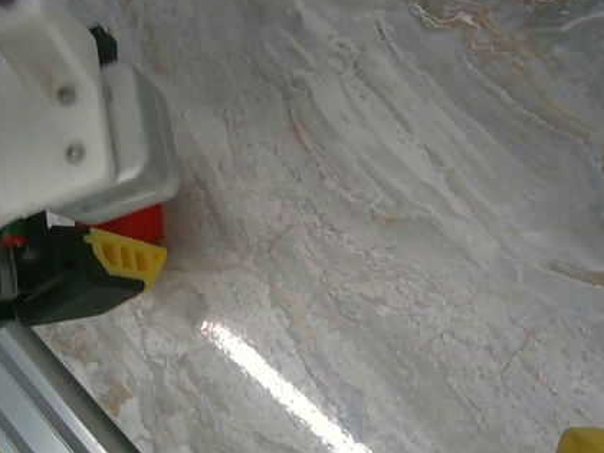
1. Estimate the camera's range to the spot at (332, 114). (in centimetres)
26.2
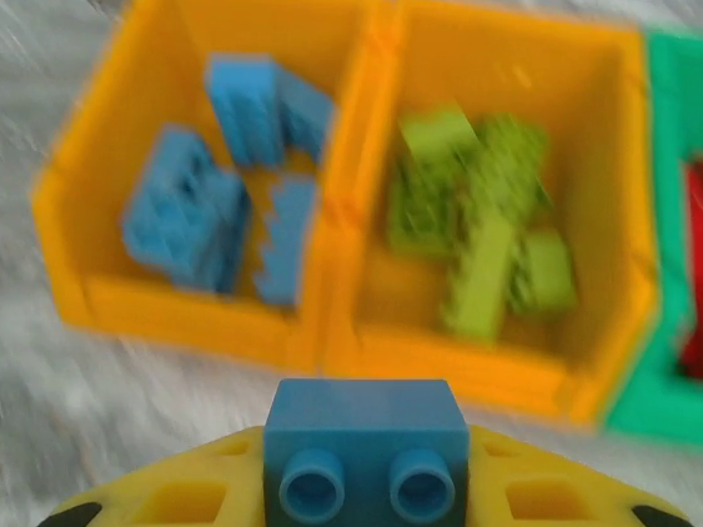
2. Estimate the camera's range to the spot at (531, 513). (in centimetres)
6.5
